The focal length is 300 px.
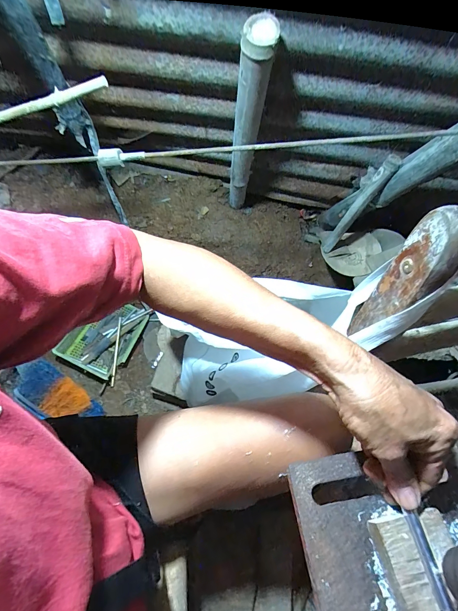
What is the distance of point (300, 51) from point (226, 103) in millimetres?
155

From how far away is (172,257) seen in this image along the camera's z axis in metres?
0.268

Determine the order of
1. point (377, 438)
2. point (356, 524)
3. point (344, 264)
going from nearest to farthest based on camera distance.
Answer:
point (377, 438)
point (356, 524)
point (344, 264)

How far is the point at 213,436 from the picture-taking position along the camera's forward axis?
34.7cm

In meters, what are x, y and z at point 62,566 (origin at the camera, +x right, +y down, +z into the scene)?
(-0.117, 0.183, 0.207)

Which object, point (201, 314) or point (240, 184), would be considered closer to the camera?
point (201, 314)

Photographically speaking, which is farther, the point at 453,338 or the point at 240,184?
the point at 240,184

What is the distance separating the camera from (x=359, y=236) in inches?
31.32

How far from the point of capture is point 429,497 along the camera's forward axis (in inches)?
9.90

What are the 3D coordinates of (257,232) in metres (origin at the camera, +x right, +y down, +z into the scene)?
(0.082, -0.212, 0.861)

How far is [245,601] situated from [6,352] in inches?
28.96

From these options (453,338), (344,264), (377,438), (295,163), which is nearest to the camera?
(377,438)

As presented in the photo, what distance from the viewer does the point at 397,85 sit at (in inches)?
18.31

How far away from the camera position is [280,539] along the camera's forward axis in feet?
2.233

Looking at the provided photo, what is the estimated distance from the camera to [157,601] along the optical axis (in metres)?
0.407

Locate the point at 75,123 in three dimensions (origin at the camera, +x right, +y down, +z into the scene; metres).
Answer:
(-0.265, -0.314, 0.514)

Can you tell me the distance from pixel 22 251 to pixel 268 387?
1.205ft

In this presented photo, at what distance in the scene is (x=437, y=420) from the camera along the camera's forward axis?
0.204 metres

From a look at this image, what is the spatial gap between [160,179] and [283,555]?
963 millimetres

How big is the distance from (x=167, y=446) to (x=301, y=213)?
2.491 feet

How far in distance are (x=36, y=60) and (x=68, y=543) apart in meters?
0.545

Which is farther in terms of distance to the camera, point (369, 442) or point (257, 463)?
point (257, 463)

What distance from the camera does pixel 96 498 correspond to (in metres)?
0.310
